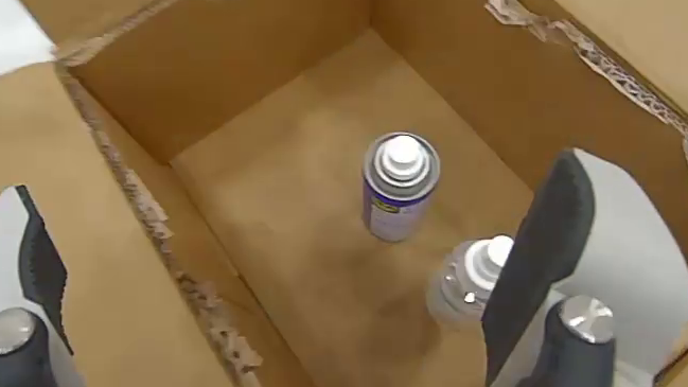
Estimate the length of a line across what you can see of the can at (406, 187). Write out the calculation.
True size: about 4.3 cm
Edge pixels: (363, 187), (436, 187)
Apparent size = 436 - 363 = 73 px
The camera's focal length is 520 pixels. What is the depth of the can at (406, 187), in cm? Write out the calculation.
Distance from the camera = focal length * true size / apparent size = 520 * 4.3 / 73 = 30.6 cm
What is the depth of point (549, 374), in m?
0.072
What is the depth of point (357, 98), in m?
0.437
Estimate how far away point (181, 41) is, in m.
0.341
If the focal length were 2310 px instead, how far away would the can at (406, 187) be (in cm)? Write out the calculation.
Distance from the camera = focal length * true size / apparent size = 2310 * 4.3 / 73 = 136.1 cm
